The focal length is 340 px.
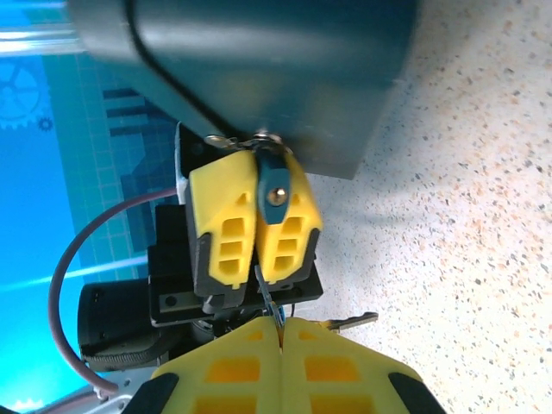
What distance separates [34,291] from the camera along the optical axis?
0.697 m

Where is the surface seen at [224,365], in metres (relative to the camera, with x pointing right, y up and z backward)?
(-0.011, -0.033, -0.072)

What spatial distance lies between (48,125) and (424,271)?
799 millimetres

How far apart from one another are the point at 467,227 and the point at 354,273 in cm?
16.9

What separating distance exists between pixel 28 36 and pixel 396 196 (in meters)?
0.823

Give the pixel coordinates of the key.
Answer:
(266, 294)

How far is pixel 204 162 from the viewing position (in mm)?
221

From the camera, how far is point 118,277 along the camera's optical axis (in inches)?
28.96

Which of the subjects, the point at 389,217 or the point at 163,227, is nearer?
the point at 163,227

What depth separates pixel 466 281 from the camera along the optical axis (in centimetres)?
19.7

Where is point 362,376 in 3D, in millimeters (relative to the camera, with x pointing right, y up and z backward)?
(16, -31, -63)

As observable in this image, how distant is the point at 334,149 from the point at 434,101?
0.097 metres

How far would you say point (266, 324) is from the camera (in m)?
0.085

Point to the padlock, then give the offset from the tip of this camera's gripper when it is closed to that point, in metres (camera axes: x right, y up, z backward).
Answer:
(274,191), offset (-0.002, 0.042, -0.041)

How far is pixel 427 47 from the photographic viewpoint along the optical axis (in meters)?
0.194

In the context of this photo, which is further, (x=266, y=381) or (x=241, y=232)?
(x=241, y=232)

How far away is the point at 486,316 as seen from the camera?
0.187 meters

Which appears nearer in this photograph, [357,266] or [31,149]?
[357,266]

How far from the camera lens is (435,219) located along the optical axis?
0.700 ft
